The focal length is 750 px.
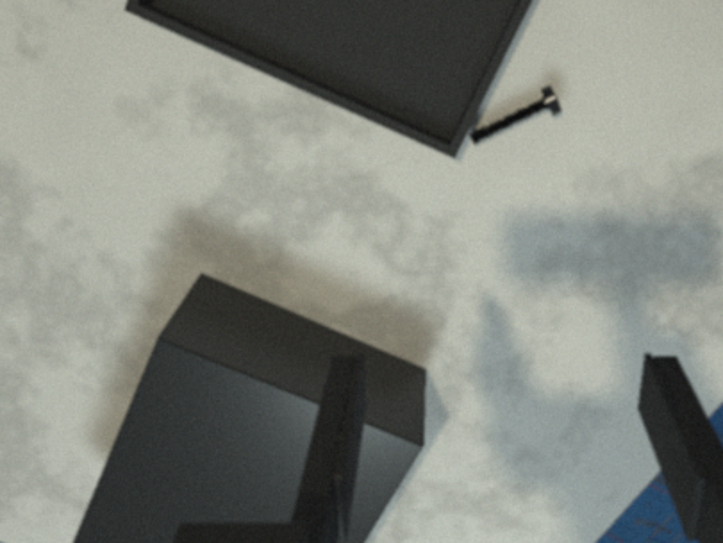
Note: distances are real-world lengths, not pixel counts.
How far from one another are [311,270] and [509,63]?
0.389 feet

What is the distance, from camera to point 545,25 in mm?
268

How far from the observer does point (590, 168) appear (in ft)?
0.95

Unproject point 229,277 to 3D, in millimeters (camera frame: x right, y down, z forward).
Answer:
(-55, 2, 327)

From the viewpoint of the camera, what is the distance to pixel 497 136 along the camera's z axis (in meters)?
0.29

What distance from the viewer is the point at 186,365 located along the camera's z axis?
282 mm

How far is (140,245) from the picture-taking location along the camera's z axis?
1.063 ft

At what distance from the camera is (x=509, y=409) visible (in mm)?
343

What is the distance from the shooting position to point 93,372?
354 mm

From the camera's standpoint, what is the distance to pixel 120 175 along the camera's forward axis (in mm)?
311

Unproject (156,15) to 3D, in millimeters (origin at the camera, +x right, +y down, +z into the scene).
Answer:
(-72, -91, 270)
